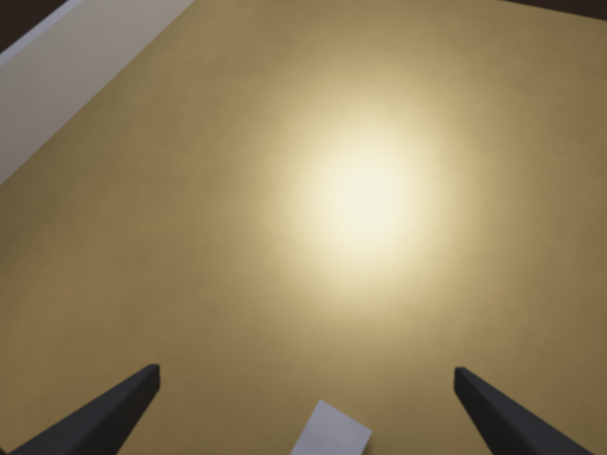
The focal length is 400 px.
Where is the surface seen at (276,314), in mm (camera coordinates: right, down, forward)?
(-28, 91, 416)

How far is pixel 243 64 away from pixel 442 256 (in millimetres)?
420

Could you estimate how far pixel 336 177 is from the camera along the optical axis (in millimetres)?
497

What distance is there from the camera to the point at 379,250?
1.440ft

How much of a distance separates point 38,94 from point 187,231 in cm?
29.4

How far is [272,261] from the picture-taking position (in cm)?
44.9

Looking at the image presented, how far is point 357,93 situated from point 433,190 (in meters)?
0.190

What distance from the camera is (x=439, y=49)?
0.593 meters

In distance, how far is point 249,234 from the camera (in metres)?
0.470

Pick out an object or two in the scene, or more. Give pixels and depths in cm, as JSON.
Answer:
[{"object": "block", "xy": [331, 444], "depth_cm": 30.6}]

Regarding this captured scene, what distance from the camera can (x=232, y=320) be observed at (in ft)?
1.374

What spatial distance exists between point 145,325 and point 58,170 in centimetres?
27.7

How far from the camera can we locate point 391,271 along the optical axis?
1.392ft

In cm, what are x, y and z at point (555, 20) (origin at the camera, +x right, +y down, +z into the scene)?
(37.5, -30.7, 59.5)

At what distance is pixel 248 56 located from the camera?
0.636m
